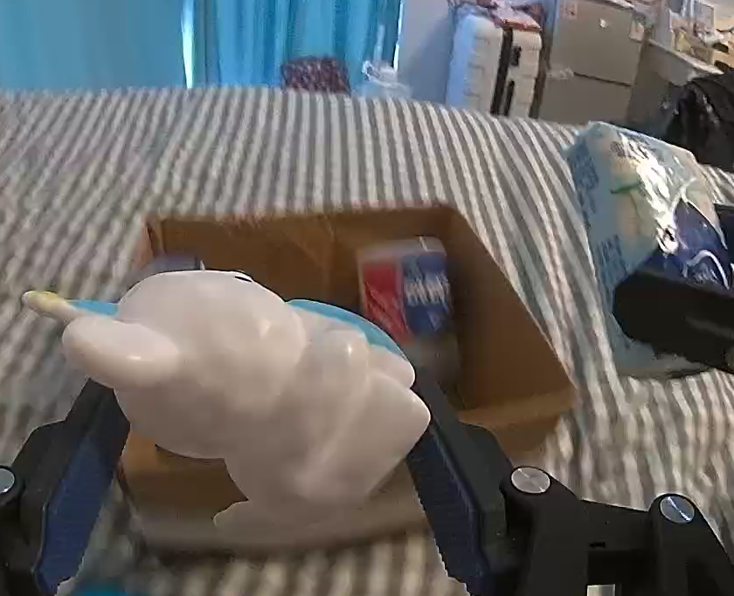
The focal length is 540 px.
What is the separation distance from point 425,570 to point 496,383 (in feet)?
0.382

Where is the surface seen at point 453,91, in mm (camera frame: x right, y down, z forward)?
(360, -791, 1985)

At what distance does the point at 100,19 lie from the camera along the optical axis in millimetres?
1192

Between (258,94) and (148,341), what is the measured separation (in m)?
0.645

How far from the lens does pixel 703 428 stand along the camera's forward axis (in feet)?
1.127

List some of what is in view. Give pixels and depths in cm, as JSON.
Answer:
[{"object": "white toy", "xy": [255, 393], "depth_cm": 8.4}, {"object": "cardboard box", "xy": [500, 332], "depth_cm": 31.5}]

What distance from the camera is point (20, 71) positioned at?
902 millimetres

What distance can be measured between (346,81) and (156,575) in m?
2.217

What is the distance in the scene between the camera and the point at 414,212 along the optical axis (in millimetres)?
362

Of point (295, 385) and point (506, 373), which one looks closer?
point (295, 385)

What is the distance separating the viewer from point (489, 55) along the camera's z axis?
1706 millimetres

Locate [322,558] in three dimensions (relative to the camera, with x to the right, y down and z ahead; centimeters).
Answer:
(-1.8, 14.1, 26.5)

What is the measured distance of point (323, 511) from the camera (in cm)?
9.6

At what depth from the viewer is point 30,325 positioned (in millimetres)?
336

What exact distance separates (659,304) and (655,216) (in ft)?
0.122

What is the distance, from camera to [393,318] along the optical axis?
328mm

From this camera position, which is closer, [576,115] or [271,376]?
[271,376]
